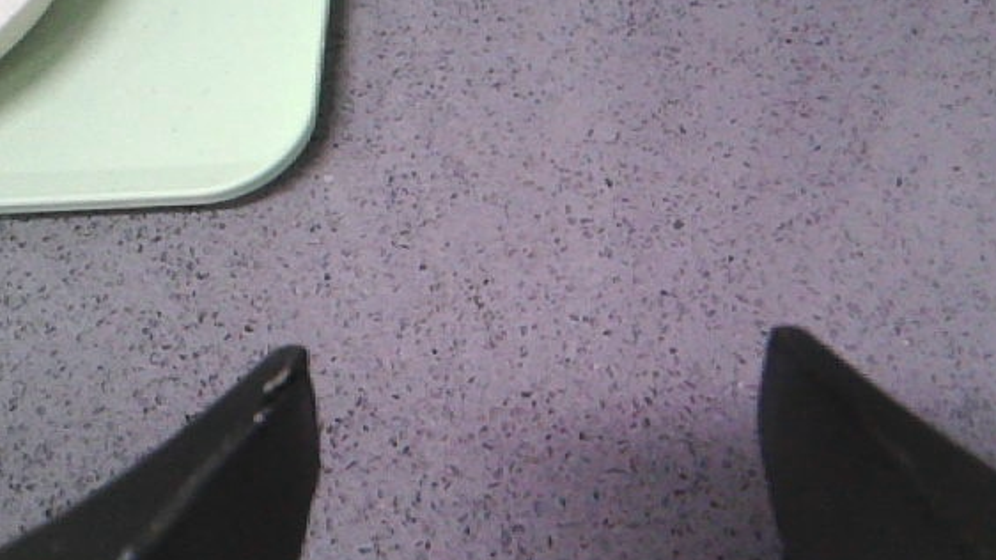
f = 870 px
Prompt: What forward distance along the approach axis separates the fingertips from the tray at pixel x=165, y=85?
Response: 0.208 meters

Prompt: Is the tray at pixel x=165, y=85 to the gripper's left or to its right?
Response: left

